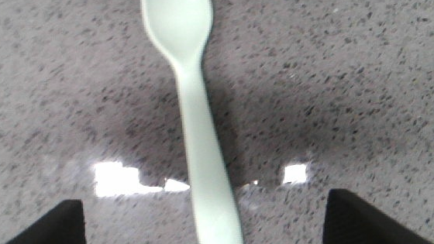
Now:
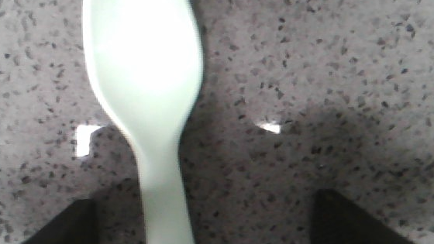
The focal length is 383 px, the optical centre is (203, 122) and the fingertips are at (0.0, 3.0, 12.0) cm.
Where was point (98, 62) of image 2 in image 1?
[149, 2]
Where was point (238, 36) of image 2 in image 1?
out of view
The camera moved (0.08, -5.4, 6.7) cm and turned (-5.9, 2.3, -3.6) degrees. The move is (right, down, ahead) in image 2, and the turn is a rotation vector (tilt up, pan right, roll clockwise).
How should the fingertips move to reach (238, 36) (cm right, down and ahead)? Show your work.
In image 1: out of view, so can't triangulate
Estimated depth ≈ 11.5 cm
Right of the camera = (x - centre x) · depth / focal length = (238 - 203) · 11.5 / 383 = 1.1 cm
Down from the camera = (y - centre y) · depth / focal length = (36 - 122) · 11.5 / 383 = -2.6 cm
Offset = (right, down, depth) - fingertips = (1.1, -2.6, 11.5) - (0.0, 3.0, 12.0) = (1.1, -5.6, -0.5) cm
Between the fingers? no
